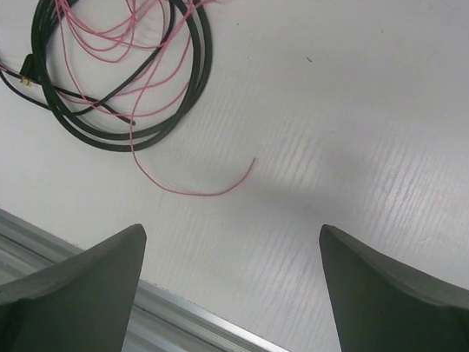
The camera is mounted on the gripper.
Tell me: which way should the gripper move sideways to avoid the metal rail located at 214,342, left or right? Return JSON. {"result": "right"}
Relative position in the image: is the metal rail located at 214,342 right or left of the gold-tipped plug located at 27,76? Return JSON. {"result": "right"}
Tell me whether the gold-tipped plug located at 27,76 needs to go down or up in the image to reach the metal rail located at 214,342. Return JSON. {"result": "down"}
